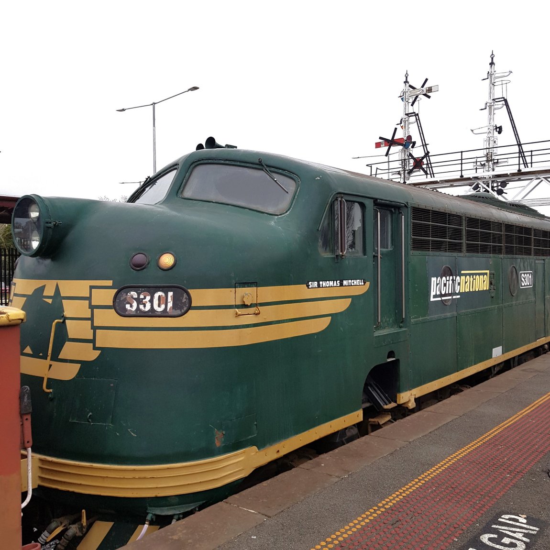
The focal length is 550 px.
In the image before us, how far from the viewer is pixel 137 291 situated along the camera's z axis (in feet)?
11.8

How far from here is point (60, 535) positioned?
12.7 ft

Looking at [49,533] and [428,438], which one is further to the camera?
[428,438]

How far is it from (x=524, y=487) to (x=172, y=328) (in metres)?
2.82

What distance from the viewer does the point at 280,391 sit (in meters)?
4.18

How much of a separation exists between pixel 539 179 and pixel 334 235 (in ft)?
61.8

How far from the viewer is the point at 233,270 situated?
12.4 feet

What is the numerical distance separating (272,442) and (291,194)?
2.00m

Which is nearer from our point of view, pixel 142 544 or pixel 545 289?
pixel 142 544

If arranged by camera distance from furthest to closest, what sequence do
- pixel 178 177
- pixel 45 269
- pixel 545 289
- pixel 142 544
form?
1. pixel 545 289
2. pixel 178 177
3. pixel 45 269
4. pixel 142 544

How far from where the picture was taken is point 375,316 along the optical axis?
5469 mm

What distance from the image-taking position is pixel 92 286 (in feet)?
11.9

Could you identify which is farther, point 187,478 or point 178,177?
point 178,177

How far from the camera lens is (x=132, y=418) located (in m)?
3.56

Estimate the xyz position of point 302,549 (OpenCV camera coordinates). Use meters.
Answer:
(0.15, 1.55, 3.13)

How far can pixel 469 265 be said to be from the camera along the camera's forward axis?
7648mm

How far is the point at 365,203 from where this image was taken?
5.27m

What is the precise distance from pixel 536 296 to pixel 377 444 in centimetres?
698

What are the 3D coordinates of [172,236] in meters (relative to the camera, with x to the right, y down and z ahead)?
(-0.69, -0.25, 3.70)

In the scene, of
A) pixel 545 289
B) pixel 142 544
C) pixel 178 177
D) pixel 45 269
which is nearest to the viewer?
pixel 142 544

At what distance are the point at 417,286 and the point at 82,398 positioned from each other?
3.93m

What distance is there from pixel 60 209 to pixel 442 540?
3204 mm

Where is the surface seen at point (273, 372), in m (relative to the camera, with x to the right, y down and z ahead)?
(-0.01, 0.73, 4.11)
